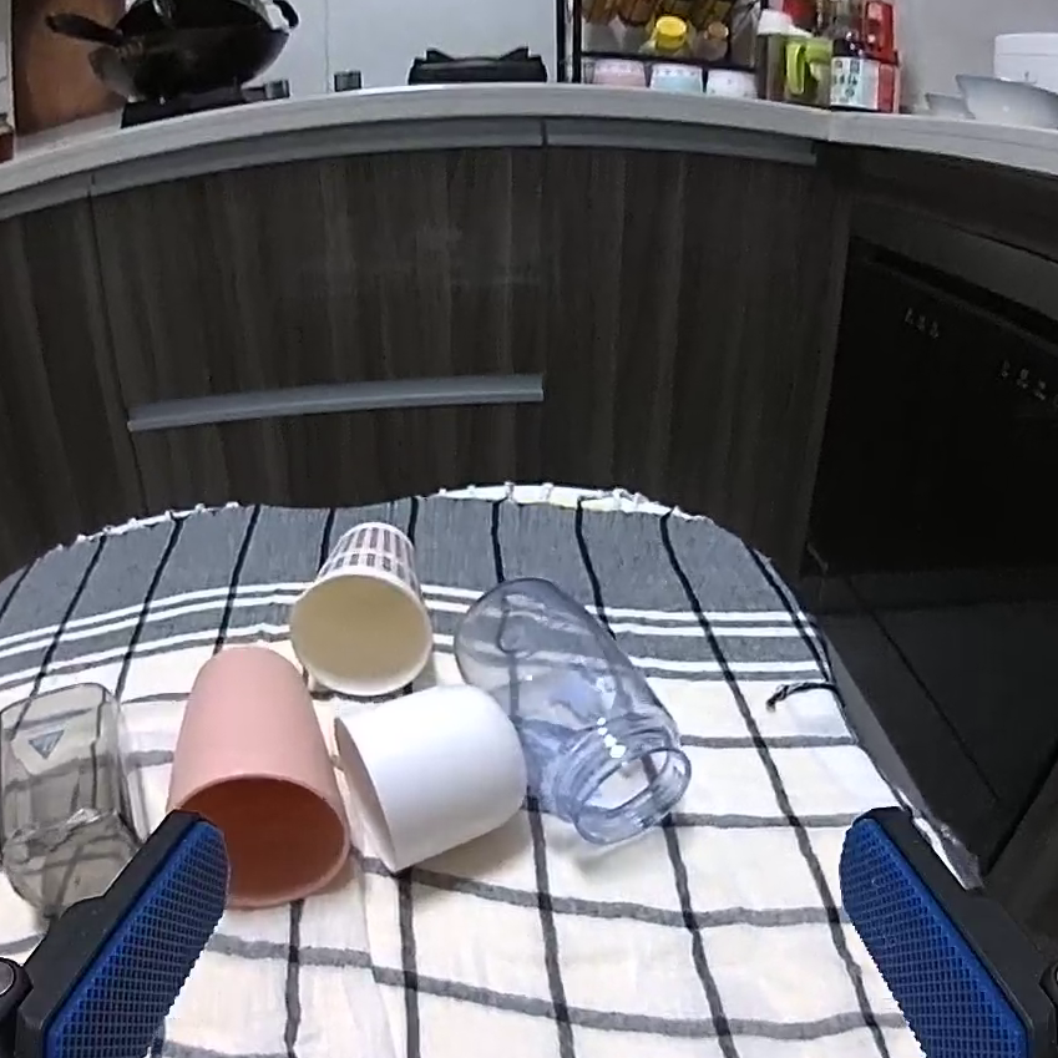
- If the plastic bottle at (608, 764) had been mistakenly moved to exactly where the white cup at (435, 775) is, which way would it need to go back in the image, left or right?
- right
- To slide the plastic bottle at (608, 764) toward the white cup at (435, 775), which way do I push it, left or right, from the camera's view?
- left
